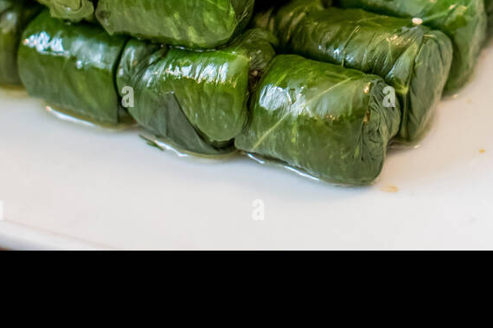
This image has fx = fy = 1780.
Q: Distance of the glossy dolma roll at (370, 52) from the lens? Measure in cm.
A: 41.3
